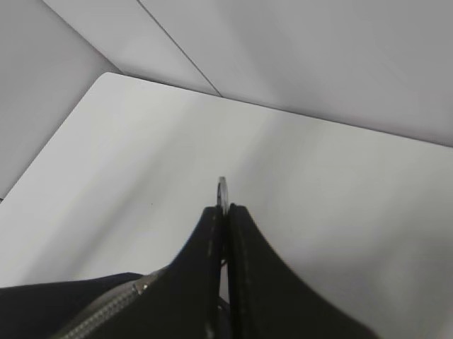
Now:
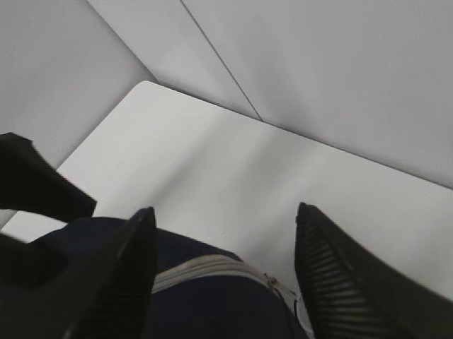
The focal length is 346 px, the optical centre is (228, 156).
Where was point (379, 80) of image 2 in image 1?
[322, 23]
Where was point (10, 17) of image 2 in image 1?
out of view
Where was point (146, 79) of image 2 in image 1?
[108, 71]
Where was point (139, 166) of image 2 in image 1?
[104, 160]
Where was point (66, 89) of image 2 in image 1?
[22, 89]
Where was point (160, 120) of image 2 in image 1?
[123, 111]
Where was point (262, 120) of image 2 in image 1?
[221, 95]
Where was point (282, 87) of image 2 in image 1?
[232, 53]
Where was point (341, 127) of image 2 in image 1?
[298, 90]
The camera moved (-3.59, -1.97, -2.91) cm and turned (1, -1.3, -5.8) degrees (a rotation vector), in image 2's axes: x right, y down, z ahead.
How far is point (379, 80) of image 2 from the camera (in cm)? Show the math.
Match in image 1: (322, 23)
Lens distortion: small
With the camera's turn undone = (322, 23) rotated by (-1, 1.3, 5.8) degrees = (343, 40)
Shift in y = 40 - 80 = -40 px
Pixels from centre = 40 - 156 = -116 px
Depth = (focal length · move down - pixels from centre · move ahead) / shift = (346 · (-1.97) - (-116) · (-2.91)) / (-40) = (-681.62 - 337.56) / (-40) = -1019.18 / (-40) = 25.5 cm
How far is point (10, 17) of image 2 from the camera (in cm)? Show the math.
Match in image 1: out of view, so can't triangulate
Depth ≈ 62.0 cm
